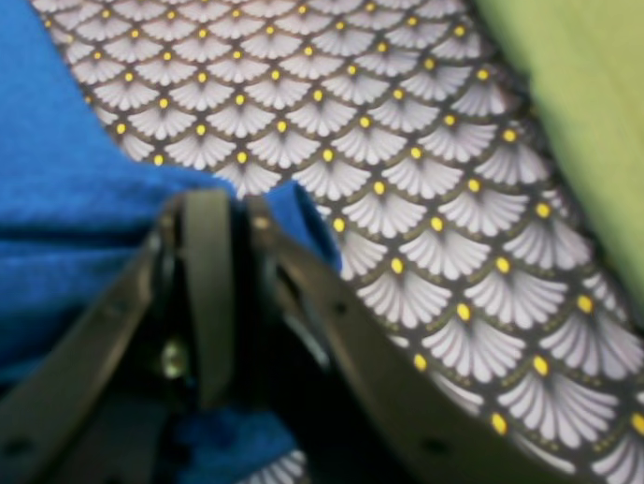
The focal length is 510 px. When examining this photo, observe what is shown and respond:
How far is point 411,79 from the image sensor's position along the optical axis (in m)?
0.27

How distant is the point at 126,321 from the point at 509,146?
0.21 m

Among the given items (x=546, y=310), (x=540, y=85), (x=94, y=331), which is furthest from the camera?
(x=540, y=85)

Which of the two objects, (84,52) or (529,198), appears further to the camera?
(84,52)

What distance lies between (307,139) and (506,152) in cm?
8.6

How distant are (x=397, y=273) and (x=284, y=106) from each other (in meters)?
0.11

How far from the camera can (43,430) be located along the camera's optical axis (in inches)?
2.12

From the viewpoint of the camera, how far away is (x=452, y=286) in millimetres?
202

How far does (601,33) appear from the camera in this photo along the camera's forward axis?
0.891 ft

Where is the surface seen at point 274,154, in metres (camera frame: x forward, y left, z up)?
(0.240, 0.023, 0.041)

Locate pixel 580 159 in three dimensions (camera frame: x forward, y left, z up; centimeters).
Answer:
(22.6, -10.0, 3.2)

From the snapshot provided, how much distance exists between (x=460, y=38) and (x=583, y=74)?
64 mm

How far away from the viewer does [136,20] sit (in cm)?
30.1

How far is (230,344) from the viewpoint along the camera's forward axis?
0.326 feet

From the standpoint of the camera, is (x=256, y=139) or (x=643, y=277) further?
(x=256, y=139)

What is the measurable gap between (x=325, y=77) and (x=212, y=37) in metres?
0.07

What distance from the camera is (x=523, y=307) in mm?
198

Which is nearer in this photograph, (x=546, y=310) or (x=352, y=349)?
(x=352, y=349)

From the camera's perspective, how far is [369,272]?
0.20m

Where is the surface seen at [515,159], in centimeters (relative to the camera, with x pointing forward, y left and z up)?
(23.8, -8.0, 3.4)

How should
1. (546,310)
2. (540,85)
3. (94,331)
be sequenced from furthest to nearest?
(540,85) > (546,310) > (94,331)

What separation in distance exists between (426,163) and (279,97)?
8.1 centimetres

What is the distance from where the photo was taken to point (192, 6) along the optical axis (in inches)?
12.27
